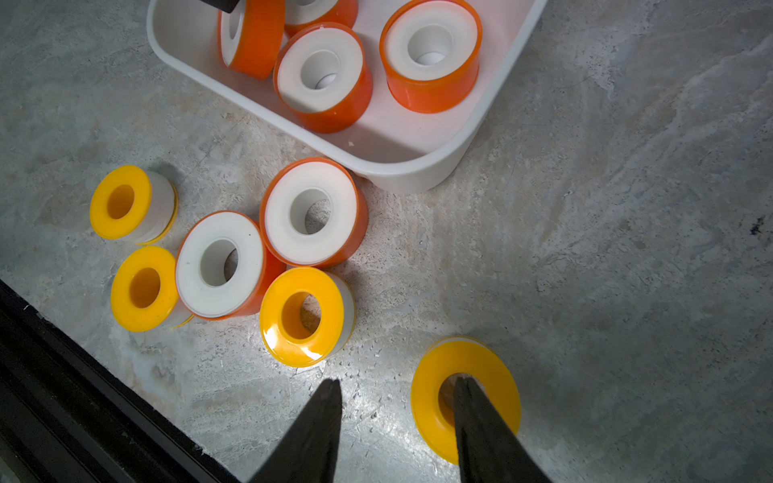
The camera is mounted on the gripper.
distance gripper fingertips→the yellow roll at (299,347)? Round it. Right now, the yellow roll at (299,347) is 9 cm from the gripper tips.
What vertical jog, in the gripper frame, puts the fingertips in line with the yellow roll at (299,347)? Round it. The up/down offset of the yellow roll at (299,347) from the tool axis, in the tool frame, is 4 cm down.
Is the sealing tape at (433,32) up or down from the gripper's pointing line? To aim directly at the sealing tape at (433,32), the end effector must shift, in its own frame, up.
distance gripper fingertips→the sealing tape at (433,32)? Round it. Right now, the sealing tape at (433,32) is 21 cm from the gripper tips.
